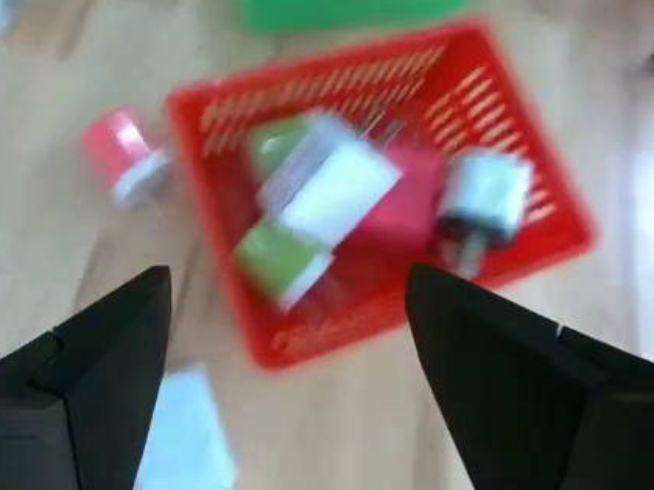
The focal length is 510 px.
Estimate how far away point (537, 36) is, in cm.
30.8
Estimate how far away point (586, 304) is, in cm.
26.5
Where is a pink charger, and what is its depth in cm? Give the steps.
Position in the image: (128, 161)
Edges: (103, 117), (152, 195)
Size in the image = √((152 - 103)² + (195 - 117)²) = 92 px
Actual size ≈ 4.0 cm
Distance from the camera = focal length × actual size / size in the image = 510 × 4.0 / 92 = 22.2 cm
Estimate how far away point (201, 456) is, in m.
0.191
